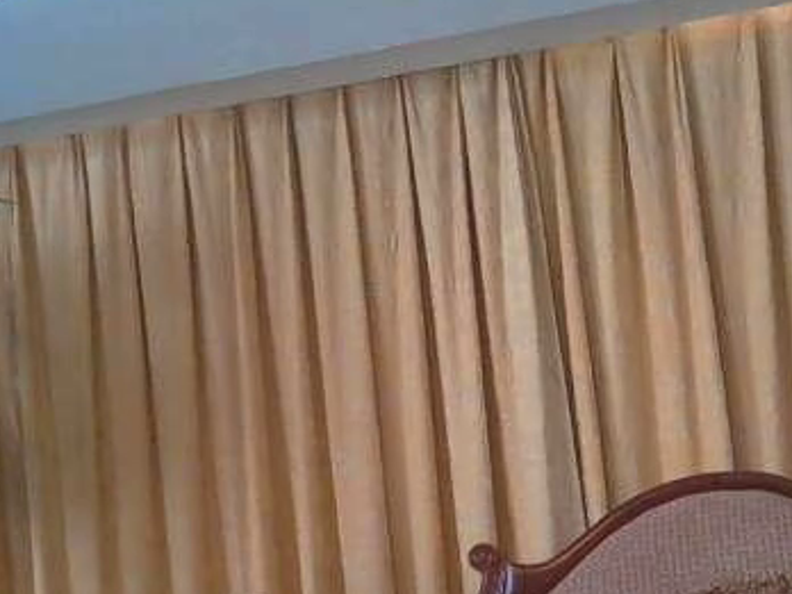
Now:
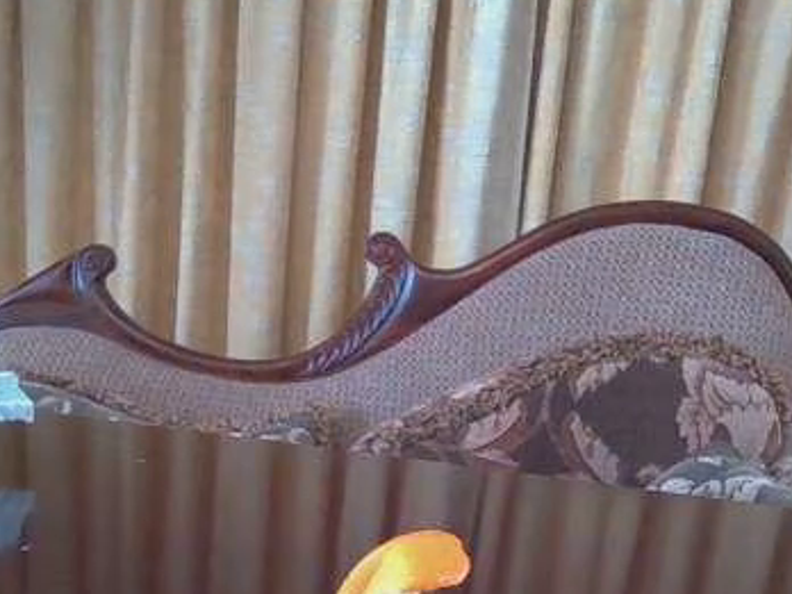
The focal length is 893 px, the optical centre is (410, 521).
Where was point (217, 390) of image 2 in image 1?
out of view
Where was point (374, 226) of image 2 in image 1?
[463, 536]
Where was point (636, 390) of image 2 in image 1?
out of view
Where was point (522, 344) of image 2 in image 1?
out of view
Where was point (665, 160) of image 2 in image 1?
[694, 433]
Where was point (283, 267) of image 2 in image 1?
[392, 583]
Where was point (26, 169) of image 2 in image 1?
[169, 545]
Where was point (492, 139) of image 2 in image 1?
[547, 448]
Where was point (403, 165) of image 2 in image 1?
[478, 482]
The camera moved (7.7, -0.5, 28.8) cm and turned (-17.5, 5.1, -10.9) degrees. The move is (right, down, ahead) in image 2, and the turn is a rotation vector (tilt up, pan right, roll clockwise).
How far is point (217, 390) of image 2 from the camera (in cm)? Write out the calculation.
Match in image 1: out of view, so can't triangulate
Estimated depth ≈ 170.3 cm
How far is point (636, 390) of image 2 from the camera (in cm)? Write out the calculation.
Match in image 1: out of view, so can't triangulate
Estimated depth ≈ 138.9 cm
